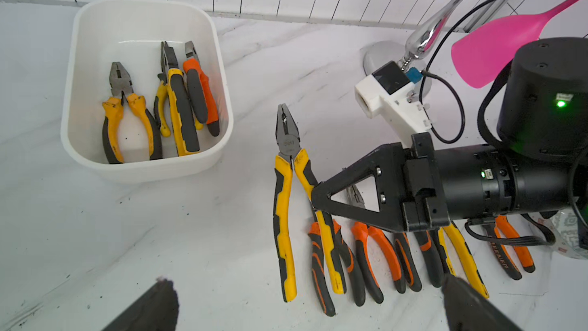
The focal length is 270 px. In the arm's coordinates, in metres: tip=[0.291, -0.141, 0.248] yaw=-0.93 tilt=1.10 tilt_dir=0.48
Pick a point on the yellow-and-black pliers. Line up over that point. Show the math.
Yellow-and-black pliers: at (288, 187)
Spot straight below the gripper: (231, 321)
Error right in the picture ~ 0.024 m
Error up in the picture ~ 0.088 m
Picture right, in the arm's axes = (cos(yaw), sin(yaw)) = (cos(-0.93), sin(-0.93)) = (0.598, -0.802)
Picture up, in the arm's axes = (-sin(yaw), cos(yaw)) = (0.802, 0.598)
Move = error right * picture right + error up * picture up = 0.024 * (0.598, -0.802) + 0.088 * (0.802, 0.598) = (0.085, 0.033) m
New position = tip + move = (0.291, -0.141) + (0.085, 0.033) = (0.376, -0.108) m
Distance to move = sqrt(0.085**2 + 0.033**2) = 0.091 m
Already lined up (within 0.02 m)? 0.091 >= 0.02, so no
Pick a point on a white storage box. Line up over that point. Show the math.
White storage box: at (136, 27)
Spot straight below the gripper: (231, 321)
Error right in the picture ~ -0.193 m
Error up in the picture ~ 0.343 m
Picture right, in the arm's axes = (cos(yaw), sin(yaw)) = (cos(-0.93), sin(-0.93)) = (0.598, -0.802)
Picture up, in the arm's axes = (-sin(yaw), cos(yaw)) = (0.802, 0.598)
Move = error right * picture right + error up * picture up = -0.193 * (0.598, -0.802) + 0.343 * (0.802, 0.598) = (0.160, 0.360) m
New position = tip + move = (0.291, -0.141) + (0.160, 0.360) = (0.451, 0.219) m
Distance to move = sqrt(0.160**2 + 0.360**2) = 0.394 m
Already lined up (within 0.02 m)? 0.394 >= 0.02, so no
